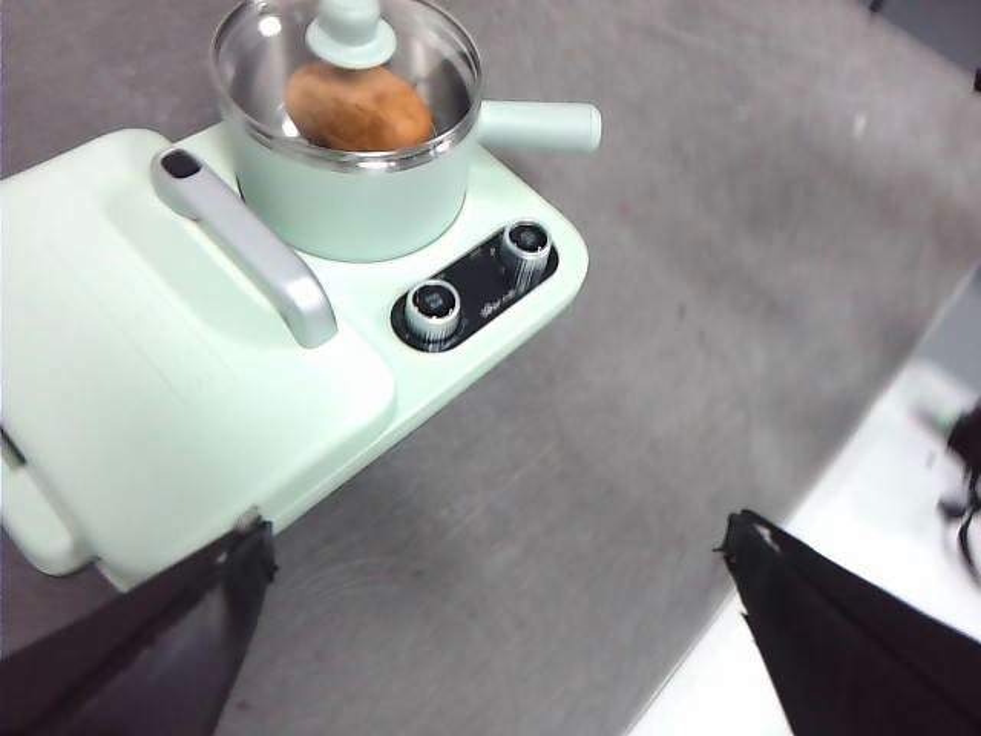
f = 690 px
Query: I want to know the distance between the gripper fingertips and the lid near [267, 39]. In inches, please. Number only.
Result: 15.5
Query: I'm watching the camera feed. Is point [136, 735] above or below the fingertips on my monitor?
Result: below
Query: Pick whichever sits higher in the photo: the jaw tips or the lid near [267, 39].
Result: the lid near [267, 39]
